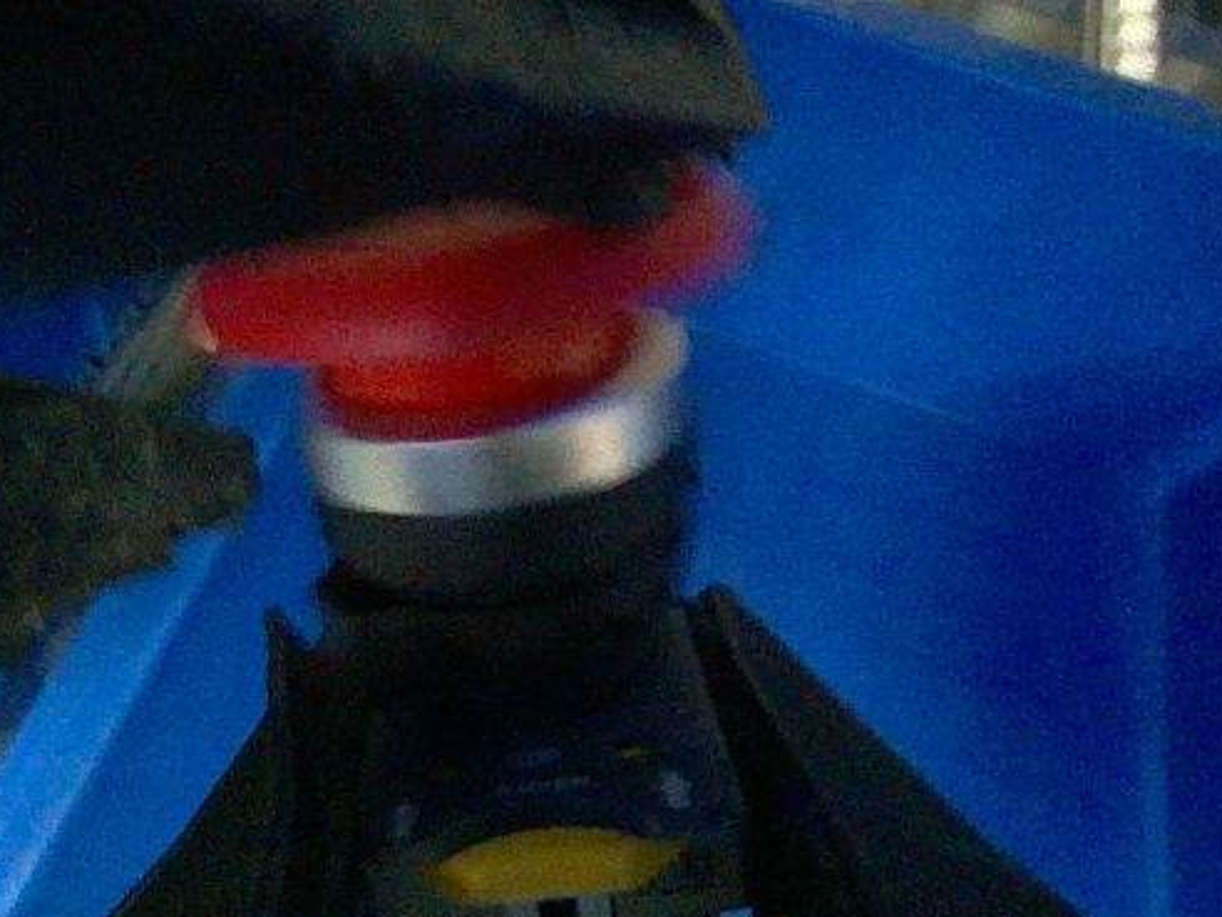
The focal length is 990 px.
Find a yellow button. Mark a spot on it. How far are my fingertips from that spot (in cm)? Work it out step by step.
Where the fingertips would meet: pixel (560, 632), depth ≈ 10.0 cm
Yellow button: pixel (545, 863), depth ≈ 7.1 cm
Ahead = object depth - fingertip depth = 7.1 - 10.0 = -2.9 cm
Right of the fingertips ≈ -0.3 cm
Down from the fingertips ≈ 1.0 cm
Distance = √(ahead² + right² + down²) = √((-2.9)² + (-0.3)² + 1.0²) = 3.1 cm
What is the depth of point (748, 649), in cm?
8.5
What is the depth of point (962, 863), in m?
0.06
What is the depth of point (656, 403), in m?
0.07
